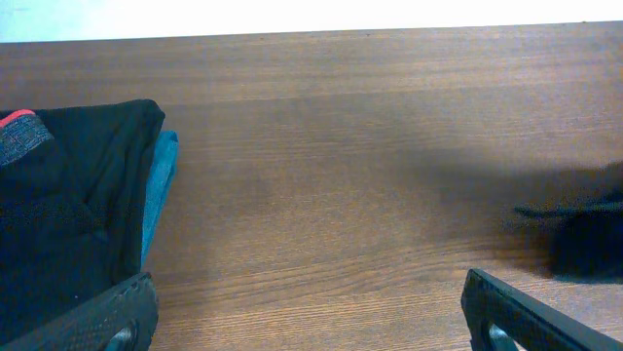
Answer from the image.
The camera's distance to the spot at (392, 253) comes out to 35.2 cm.
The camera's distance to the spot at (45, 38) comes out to 49.1 cm.
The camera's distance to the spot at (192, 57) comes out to 49.2 cm.
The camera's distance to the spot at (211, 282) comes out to 32.6 cm.
